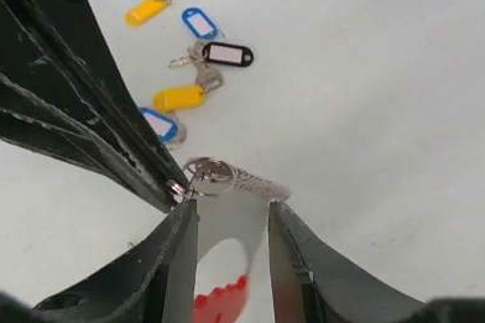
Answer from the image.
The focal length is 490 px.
Suppose a calibration error shifted a marker from the black-tagged key at [225, 55] to the yellow key at [151, 6]. In which direction is the shift, right or left?
Answer:
left
A person facing toward the camera: which side of the black-tagged key at [225, 55] is the yellow key at [151, 6] on for them, right or left?
Answer:
right
With y measured upward from the image's bottom edge, which of the black-tagged key at [225, 55] or the yellow key at [151, 6] comes first when sorting by y ascending?
Answer:
the black-tagged key
If a scanner read this picture from top to bottom, which of the black-tagged key at [225, 55] or the yellow key at [151, 6] would get scanned last?
Answer:
the black-tagged key
